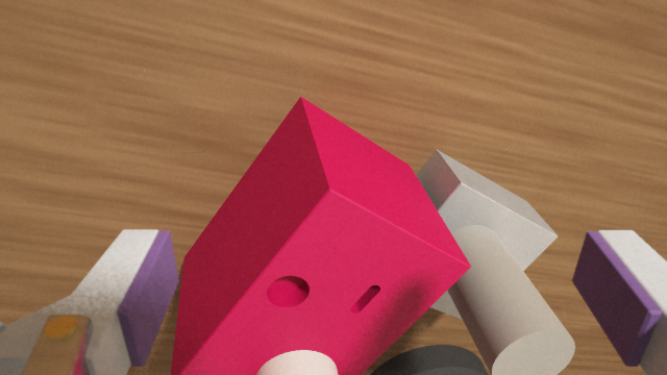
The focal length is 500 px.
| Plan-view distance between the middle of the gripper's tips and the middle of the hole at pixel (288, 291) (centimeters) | 5 |
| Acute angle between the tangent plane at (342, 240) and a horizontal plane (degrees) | 0 |
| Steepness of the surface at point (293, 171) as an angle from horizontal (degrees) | 90 |
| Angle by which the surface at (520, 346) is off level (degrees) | 0 |
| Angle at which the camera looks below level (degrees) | 56 |
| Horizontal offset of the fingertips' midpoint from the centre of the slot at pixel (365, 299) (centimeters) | 6 |
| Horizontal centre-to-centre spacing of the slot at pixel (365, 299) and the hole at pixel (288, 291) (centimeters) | 3 |
